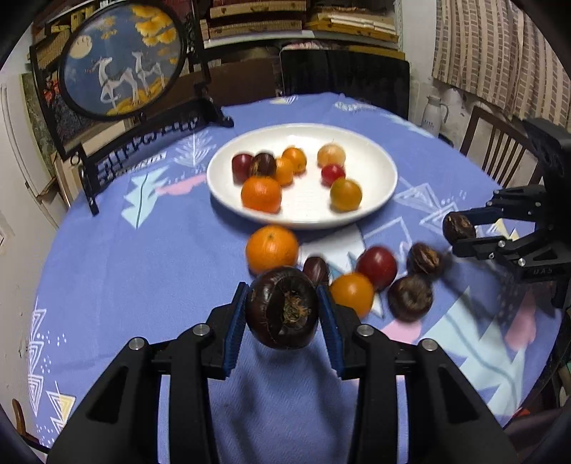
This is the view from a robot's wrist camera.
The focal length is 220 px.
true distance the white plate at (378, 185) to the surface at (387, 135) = 221 mm
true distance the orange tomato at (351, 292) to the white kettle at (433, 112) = 1485 mm
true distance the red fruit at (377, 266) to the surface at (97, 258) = 344 mm
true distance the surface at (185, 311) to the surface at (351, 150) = 330 mm
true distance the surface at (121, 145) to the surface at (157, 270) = 344 mm
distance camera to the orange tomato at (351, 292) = 149 mm
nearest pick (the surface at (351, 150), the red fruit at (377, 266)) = The red fruit at (377, 266)
